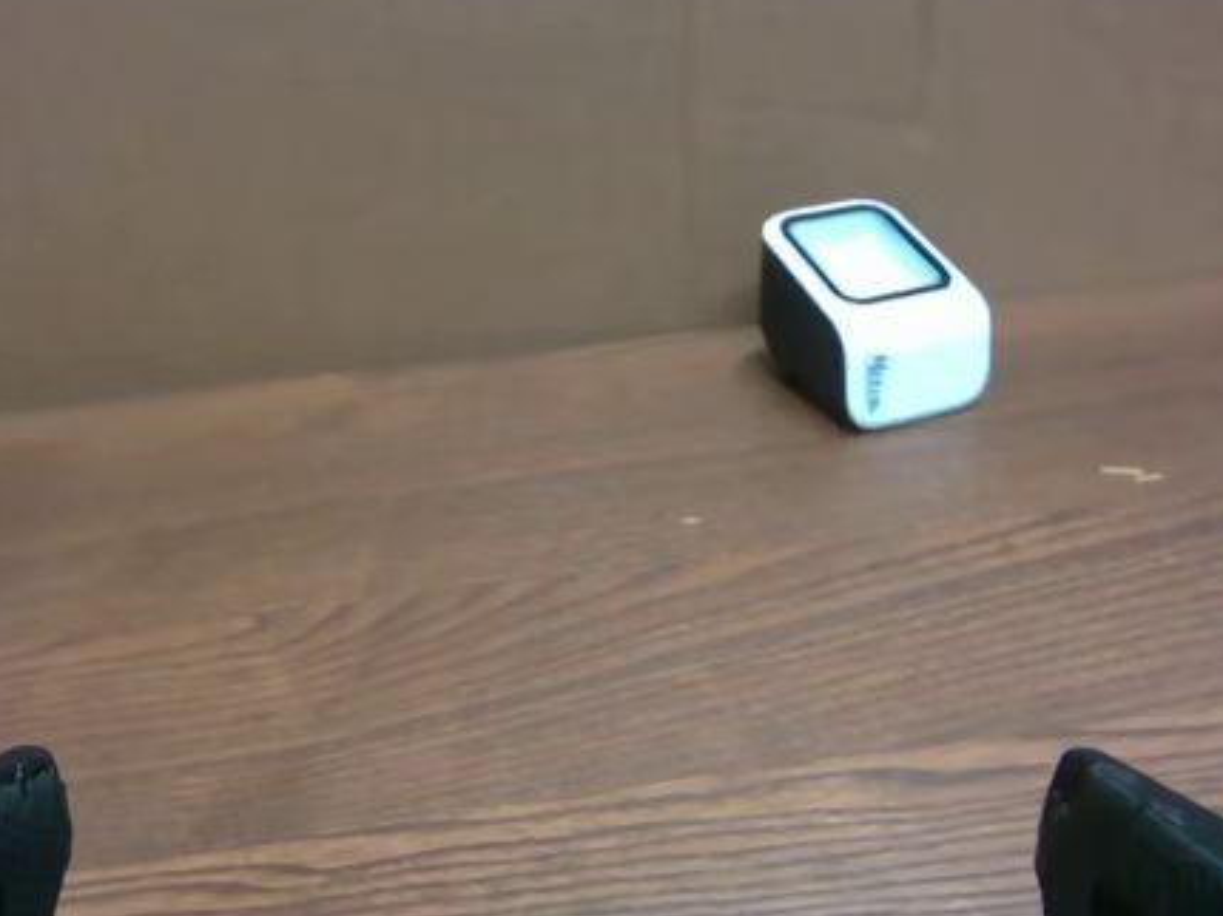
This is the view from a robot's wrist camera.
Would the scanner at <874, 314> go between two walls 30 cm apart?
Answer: yes
